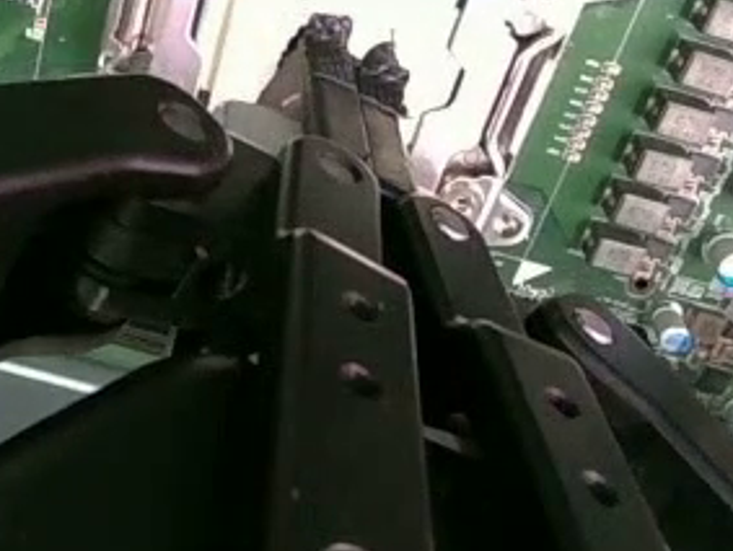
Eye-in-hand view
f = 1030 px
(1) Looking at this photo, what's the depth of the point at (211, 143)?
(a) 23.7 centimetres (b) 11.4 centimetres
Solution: b
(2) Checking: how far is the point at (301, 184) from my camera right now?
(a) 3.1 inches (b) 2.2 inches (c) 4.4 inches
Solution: c
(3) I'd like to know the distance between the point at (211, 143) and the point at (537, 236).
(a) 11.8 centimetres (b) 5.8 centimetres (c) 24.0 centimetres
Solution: a
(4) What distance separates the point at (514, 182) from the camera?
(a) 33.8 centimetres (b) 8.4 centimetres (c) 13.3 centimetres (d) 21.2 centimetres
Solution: d
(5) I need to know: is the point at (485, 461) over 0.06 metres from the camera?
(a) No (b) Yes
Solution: b
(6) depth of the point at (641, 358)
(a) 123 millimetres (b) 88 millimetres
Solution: a
